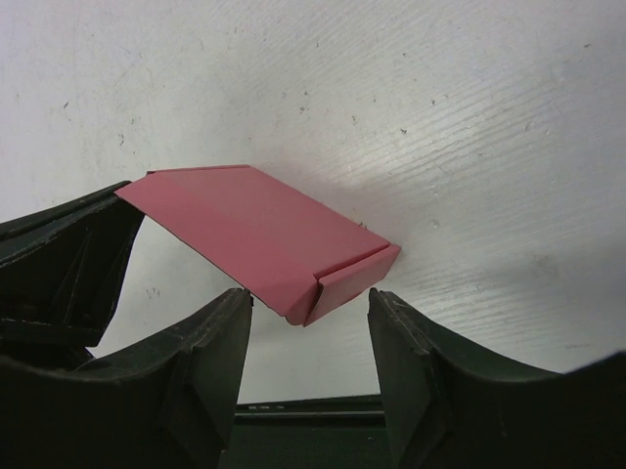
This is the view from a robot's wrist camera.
the box at 259,234 z-depth = 17.8 centimeters.
more distant of the spot at pixel 568,99 / the spot at pixel 187,385 = The spot at pixel 568,99.
range to the spot at pixel 75,213 = 19.1 centimeters.
depth to the spot at pixel 480,38 = 18.4 centimeters.
the spot at pixel 427,337 depth value = 9.0 centimeters.
